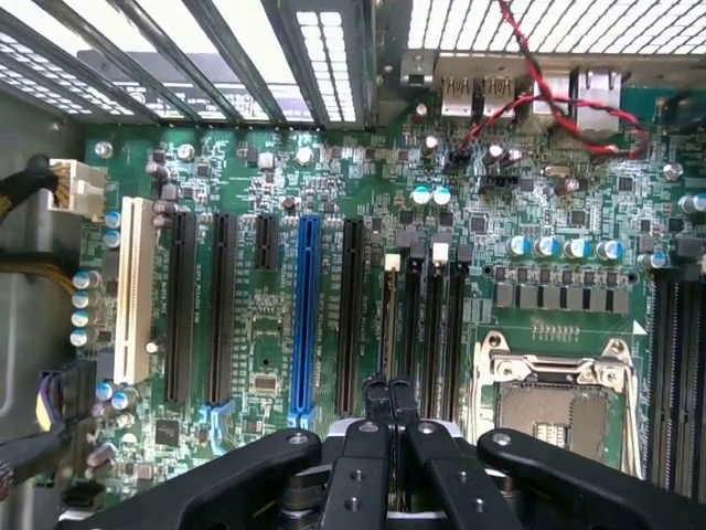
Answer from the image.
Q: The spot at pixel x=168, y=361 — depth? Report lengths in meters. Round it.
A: Estimated at 0.20 m.
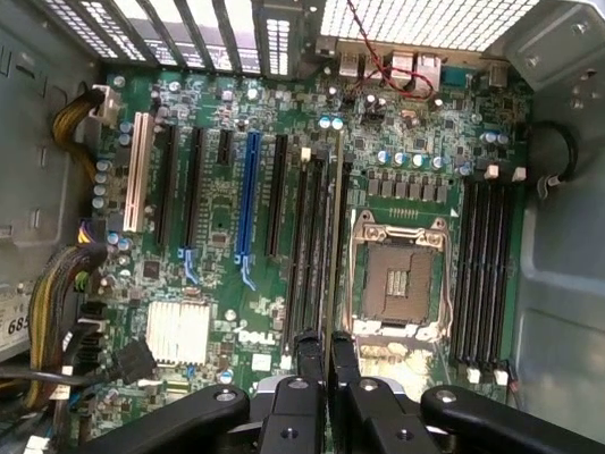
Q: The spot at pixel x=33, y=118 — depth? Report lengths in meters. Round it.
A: Estimated at 0.25 m.
